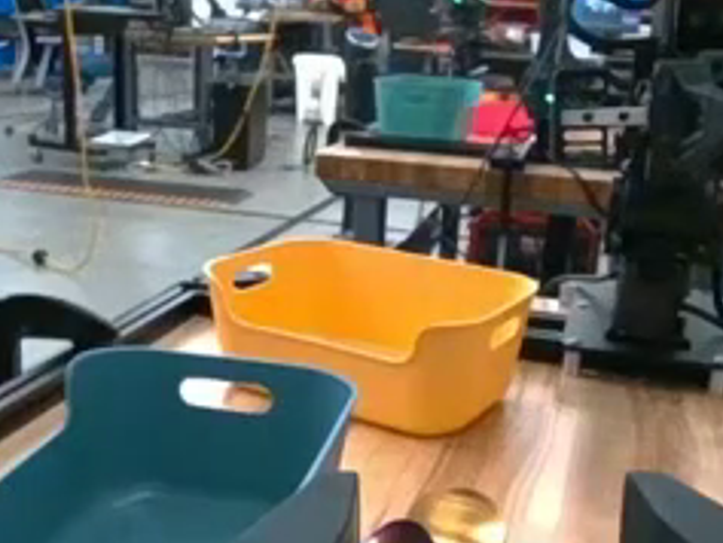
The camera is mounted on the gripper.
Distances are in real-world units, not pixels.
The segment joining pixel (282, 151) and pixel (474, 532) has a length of 5.92 m.
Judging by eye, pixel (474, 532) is 0.46 m from the camera.
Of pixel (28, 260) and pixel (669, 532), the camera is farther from pixel (28, 260).
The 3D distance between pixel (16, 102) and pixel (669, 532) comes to 6.61 m.
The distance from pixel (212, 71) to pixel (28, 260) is 2.13 m.
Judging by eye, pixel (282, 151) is 6.29 m from the camera.
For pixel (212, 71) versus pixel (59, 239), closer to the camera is pixel (59, 239).
